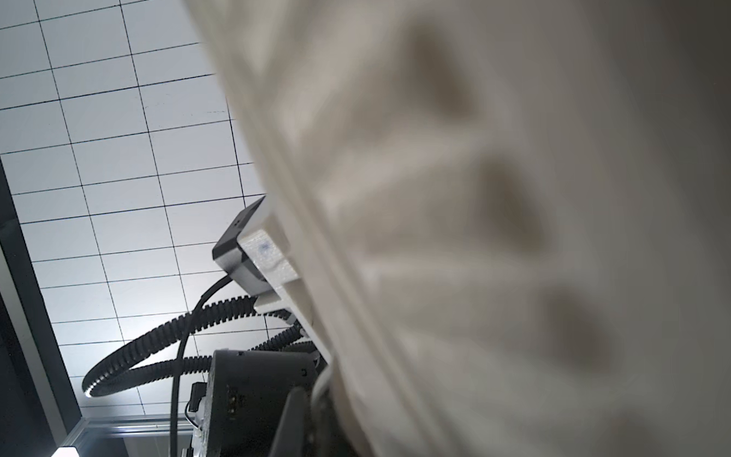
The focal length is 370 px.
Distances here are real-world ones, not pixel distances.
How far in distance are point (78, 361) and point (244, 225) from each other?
0.947m

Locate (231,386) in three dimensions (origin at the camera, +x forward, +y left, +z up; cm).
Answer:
(19.2, 7.1, -7.6)

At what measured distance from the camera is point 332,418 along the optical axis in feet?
0.264

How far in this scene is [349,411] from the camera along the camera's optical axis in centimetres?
8.2

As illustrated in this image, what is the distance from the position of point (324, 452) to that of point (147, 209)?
764 mm

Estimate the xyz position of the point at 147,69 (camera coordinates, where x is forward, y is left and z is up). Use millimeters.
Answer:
(608, 403, 274)

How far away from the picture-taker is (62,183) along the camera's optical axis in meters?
0.662

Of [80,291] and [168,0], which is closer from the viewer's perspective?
[168,0]

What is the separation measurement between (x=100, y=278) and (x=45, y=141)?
287mm

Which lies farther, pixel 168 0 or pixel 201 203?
pixel 201 203

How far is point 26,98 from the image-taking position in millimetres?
605

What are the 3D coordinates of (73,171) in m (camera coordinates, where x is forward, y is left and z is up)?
(0.656, 0.584, 0.105)

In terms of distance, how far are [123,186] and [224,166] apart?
216 millimetres

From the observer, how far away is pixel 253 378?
0.200 m

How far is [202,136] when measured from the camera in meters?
0.654

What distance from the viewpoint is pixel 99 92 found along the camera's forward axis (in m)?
0.615

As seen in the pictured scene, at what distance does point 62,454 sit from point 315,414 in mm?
1061

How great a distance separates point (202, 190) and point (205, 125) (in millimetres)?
120

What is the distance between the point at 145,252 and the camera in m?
0.724

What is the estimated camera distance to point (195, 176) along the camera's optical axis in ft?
2.226
